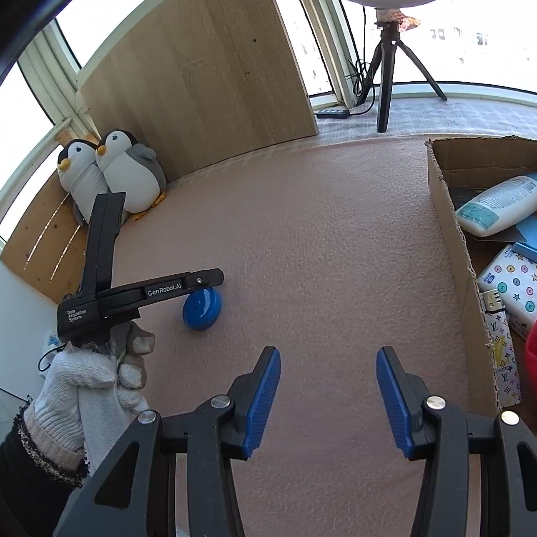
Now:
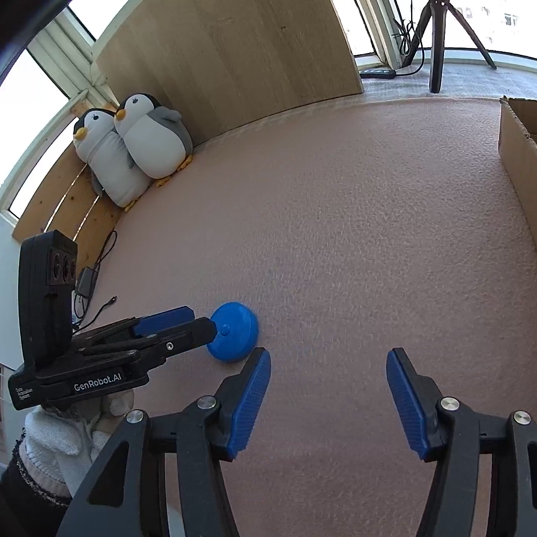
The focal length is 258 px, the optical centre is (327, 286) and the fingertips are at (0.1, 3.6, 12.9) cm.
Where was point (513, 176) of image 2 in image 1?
[437, 211]
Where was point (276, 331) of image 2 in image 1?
[234, 353]
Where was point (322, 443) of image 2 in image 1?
[271, 443]
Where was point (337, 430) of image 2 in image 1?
[281, 432]
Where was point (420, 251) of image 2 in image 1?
[348, 285]
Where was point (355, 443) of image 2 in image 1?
[296, 442]
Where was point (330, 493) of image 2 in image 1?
[279, 485]
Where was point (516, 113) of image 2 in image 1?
[437, 155]
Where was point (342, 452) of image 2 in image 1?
[286, 450]
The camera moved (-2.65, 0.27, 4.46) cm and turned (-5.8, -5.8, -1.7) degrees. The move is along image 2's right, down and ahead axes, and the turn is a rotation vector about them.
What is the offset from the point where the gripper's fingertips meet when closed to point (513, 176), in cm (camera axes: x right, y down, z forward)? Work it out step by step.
Match in image 1: (437, 211)
Lens distortion: too large to triangulate
Depth ≈ 16.0 cm
Right of the camera ≈ 15.8 cm
Down from the camera ≈ -9.4 cm
Offset = (right, down, depth) - fingertips = (15.8, -9.4, 16.0) - (0.1, 3.6, 12.9) = (15.7, -13.0, 3.1) cm
Between the fingers? no
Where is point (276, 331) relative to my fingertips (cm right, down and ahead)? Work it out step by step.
Match in image 1: (234, 353)
Lens distortion: too large to triangulate
Depth ≈ 19.4 cm
Right of the camera = (x - centre x) * depth / focal length = (276 - 327) * 19.4 / 258 = -3.8 cm
Down from the camera = (y - centre y) * depth / focal length = (331 - 286) * 19.4 / 258 = 3.4 cm
Offset = (right, down, depth) - fingertips = (-3.8, 3.4, 19.4) - (0.1, 3.6, 12.9) = (-3.9, -0.2, 6.5) cm
Between the fingers? no
